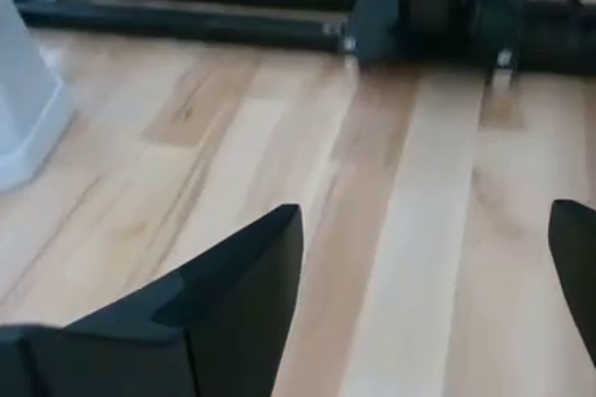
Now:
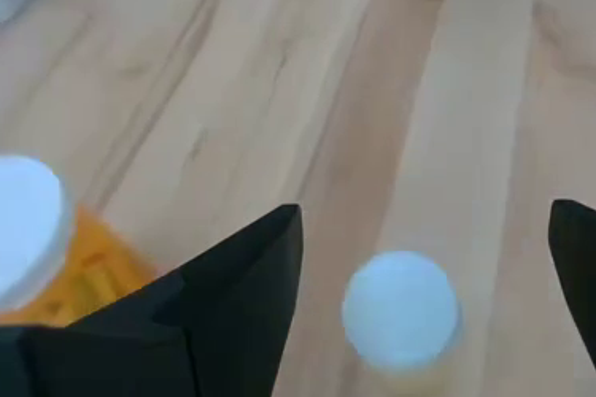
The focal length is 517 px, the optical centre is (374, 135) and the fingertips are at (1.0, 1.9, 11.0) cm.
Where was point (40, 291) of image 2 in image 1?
out of view
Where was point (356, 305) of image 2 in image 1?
out of view
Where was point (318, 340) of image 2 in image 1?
out of view
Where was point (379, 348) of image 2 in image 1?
out of view
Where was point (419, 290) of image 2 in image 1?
out of view
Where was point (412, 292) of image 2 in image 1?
out of view
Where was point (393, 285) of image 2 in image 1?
out of view
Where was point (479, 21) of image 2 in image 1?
[427, 186]
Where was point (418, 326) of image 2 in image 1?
out of view
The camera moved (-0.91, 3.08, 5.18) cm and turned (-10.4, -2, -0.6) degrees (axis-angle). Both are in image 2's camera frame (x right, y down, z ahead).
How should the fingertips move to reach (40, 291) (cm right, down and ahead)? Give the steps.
In image 1: out of view, so can't triangulate
Depth by eye ~ 13.2 cm
Right of the camera ~ -8.7 cm
Down from the camera ~ 4.0 cm
From the fingertips = (right, down, depth) - fingertips = (-8.7, 4.0, 13.2) - (1.0, 1.9, 11.0) = (-9.7, 2.1, 2.2) cm
Between the fingers? no
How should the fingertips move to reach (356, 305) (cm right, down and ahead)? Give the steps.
In image 1: out of view, so can't triangulate
Depth by eye ~ 11.7 cm
Right of the camera = (x - centre x) * depth / focal length = (356 - 374) * 11.7 / 517 = -0.4 cm
Down from the camera = (y - centre y) * depth / focal length = (305 - 135) * 11.7 / 517 = 3.8 cm
From the fingertips = (right, down, depth) - fingertips = (-0.4, 3.8, 11.7) - (1.0, 1.9, 11.0) = (-1.4, 1.9, 0.7) cm
Between the fingers? no
